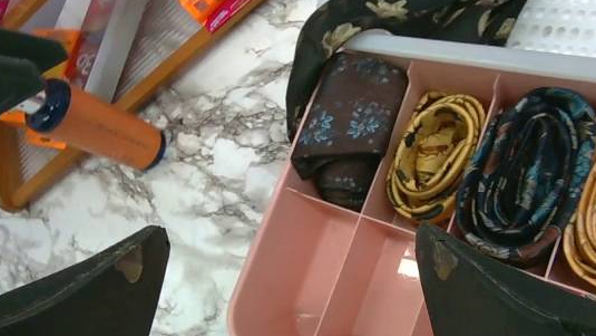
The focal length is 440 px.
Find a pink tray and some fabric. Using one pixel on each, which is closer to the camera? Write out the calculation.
Pink tray: pixel (328, 305), depth ≈ 29.9 cm
Fabric: pixel (530, 165), depth ≈ 26.9 cm
Compare the depths: 26.9 < 29.9
Closer to the camera: fabric
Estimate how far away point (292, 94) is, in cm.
33.5
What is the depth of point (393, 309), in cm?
33.8
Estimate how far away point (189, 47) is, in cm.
50.7
